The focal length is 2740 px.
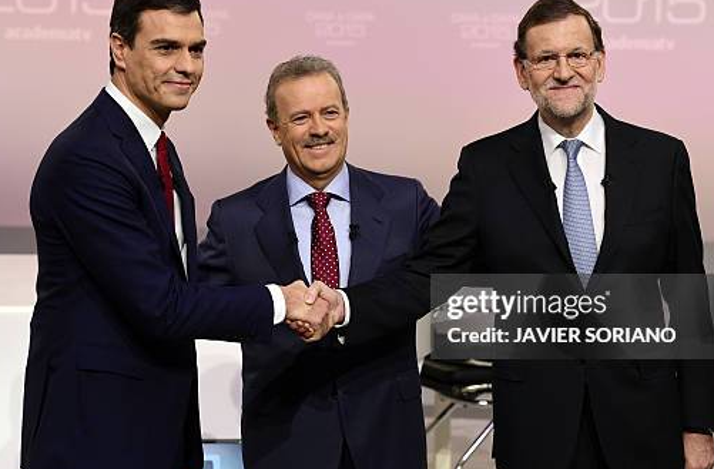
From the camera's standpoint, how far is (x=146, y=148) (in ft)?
16.7

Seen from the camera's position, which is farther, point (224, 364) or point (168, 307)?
point (224, 364)

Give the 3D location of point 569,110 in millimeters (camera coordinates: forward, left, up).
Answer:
(5340, -413, 241)

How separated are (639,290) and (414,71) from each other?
714 centimetres

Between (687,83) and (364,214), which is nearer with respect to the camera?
(364,214)

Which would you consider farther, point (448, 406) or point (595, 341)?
point (448, 406)

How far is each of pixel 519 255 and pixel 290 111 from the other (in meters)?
0.56

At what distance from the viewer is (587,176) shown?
5411mm

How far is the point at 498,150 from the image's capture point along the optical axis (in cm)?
554

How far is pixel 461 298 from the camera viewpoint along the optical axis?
5841 mm

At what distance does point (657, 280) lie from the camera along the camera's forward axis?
17.6 ft

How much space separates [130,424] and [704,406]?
1.14 m

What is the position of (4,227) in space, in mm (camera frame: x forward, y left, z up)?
(12669, 1626, 33)

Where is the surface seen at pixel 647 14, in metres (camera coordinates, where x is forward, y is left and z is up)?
(12.37, -1.31, 0.99)

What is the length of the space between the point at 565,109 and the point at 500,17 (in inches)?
277

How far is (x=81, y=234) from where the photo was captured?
16.1 feet

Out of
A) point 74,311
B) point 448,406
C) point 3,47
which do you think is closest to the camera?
point 74,311

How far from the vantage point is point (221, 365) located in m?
7.51

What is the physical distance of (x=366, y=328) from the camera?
5.60 meters

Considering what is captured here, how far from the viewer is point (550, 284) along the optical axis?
536 centimetres

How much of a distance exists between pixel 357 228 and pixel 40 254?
775mm

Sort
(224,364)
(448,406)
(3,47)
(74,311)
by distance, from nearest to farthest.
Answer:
(74,311) < (224,364) < (448,406) < (3,47)

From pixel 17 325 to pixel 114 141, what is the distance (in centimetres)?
256
